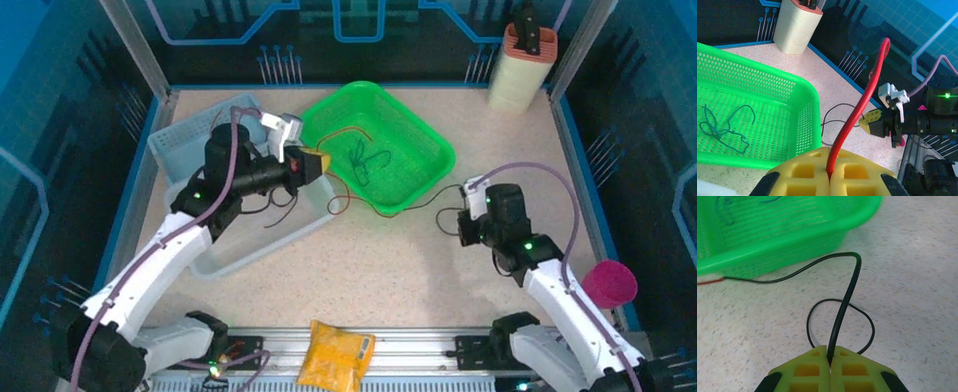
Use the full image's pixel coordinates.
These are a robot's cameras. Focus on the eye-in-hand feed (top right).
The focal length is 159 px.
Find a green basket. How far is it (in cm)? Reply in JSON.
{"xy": [807, 93], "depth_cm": 45.3}
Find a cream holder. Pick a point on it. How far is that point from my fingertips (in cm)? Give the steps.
Where the fingertips would meet: pixel (829, 156), depth ≈ 9.3 cm
Cream holder: pixel (795, 28), depth ≈ 60.7 cm
Ahead = object depth - fingertip depth = 60.7 - 9.3 = 51.4 cm
Right of the fingertips ≈ -12.6 cm
Down from the fingertips ≈ -29.9 cm
Total distance = √(ahead² + right² + down²) = √(51.4² + (-12.6)² + (-29.9)²) = 60.8 cm
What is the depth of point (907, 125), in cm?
34.4
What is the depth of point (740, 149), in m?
0.345
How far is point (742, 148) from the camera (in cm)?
34.9
